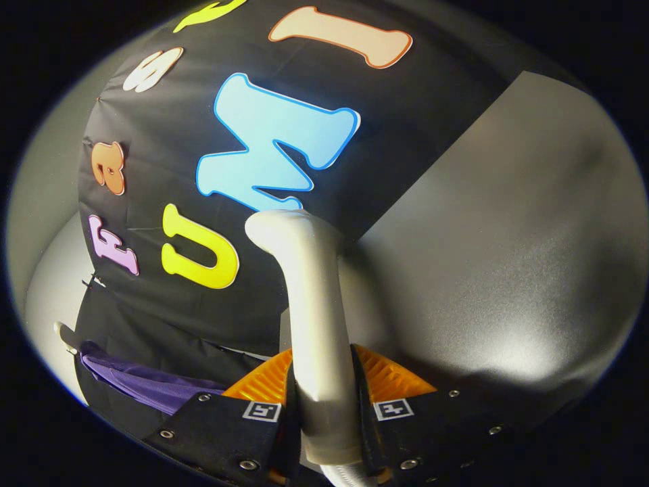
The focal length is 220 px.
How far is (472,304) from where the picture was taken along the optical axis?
12.6 centimetres

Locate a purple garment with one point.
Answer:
(147,384)

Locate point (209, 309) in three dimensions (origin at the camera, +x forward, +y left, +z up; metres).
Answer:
(0.757, 0.458, -0.294)

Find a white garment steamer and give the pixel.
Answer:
(309, 297)

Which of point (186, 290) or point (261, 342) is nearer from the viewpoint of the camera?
point (186, 290)

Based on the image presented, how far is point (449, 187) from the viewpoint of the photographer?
183 mm

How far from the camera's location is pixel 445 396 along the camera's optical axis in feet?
0.19

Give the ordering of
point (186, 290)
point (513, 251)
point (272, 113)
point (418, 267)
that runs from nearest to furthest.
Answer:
point (513, 251) < point (418, 267) < point (272, 113) < point (186, 290)

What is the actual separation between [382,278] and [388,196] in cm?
28.4

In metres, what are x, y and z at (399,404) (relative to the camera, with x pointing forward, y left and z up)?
(0.060, -0.029, -0.071)

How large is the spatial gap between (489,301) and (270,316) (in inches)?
30.61

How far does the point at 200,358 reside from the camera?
0.86 m

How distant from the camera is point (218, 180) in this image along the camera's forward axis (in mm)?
453

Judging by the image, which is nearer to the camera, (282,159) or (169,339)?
(282,159)

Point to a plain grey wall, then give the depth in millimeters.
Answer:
[516,257], 107 millimeters

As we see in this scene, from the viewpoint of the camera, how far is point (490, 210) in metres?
0.14

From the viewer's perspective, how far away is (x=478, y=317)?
0.383ft

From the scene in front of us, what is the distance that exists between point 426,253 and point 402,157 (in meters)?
0.30

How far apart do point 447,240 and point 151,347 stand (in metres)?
1.37

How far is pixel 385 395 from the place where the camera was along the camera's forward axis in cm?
7.6
